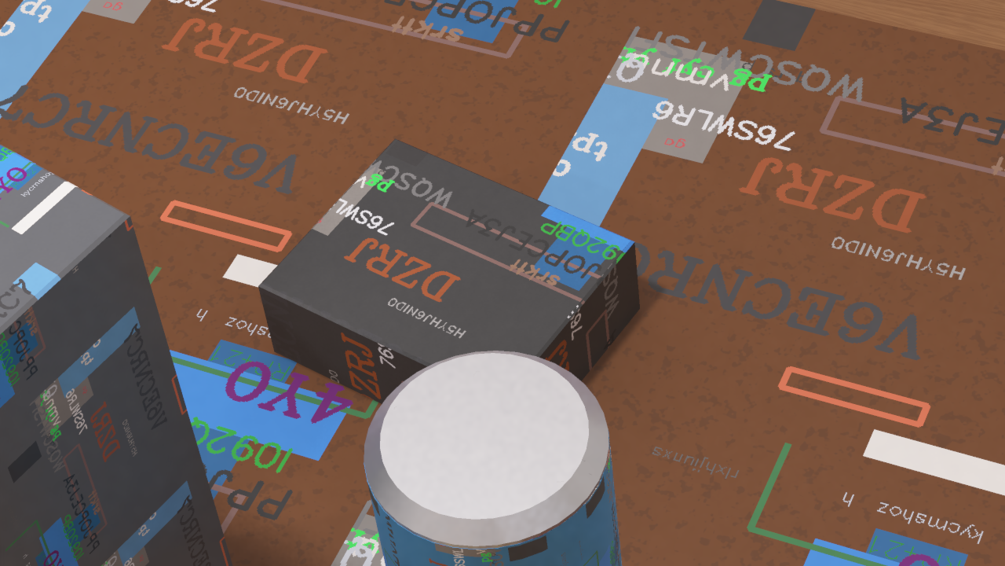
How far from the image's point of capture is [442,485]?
545 millimetres

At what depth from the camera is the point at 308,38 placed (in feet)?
2.752

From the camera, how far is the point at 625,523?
69.9cm

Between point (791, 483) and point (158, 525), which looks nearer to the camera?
point (158, 525)

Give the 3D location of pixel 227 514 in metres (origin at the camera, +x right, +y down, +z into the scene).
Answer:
(-0.076, 0.064, 0.714)

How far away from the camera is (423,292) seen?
721 mm

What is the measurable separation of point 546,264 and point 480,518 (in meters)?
0.193

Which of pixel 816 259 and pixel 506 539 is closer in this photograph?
pixel 506 539

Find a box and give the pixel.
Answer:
[445, 277]

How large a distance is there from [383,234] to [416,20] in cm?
12.6

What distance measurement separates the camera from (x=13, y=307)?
1.752ft

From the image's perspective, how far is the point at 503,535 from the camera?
53.9cm

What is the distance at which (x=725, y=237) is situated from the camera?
0.765 m

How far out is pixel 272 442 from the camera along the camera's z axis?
2.392 ft

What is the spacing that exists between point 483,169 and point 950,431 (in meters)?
0.171

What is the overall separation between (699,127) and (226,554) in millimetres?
232

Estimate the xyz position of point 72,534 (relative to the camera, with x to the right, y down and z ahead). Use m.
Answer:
(-0.097, 0.057, 0.582)

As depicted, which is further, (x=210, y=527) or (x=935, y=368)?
(x=935, y=368)
